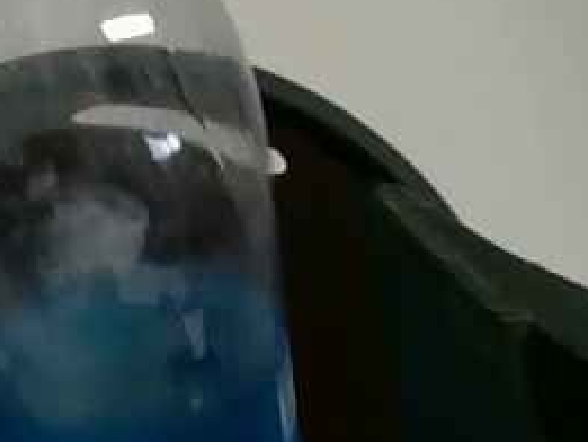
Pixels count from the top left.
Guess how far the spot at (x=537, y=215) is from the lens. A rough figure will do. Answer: Around 0.56 meters.
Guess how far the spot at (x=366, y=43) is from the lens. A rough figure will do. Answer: Around 0.54 meters.
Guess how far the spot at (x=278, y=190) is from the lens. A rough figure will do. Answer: Around 0.25 meters.
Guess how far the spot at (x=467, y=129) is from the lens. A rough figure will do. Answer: Around 0.56 meters.
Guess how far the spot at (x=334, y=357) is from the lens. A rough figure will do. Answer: Around 0.28 meters.
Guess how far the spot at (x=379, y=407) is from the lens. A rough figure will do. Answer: Around 0.27 meters.
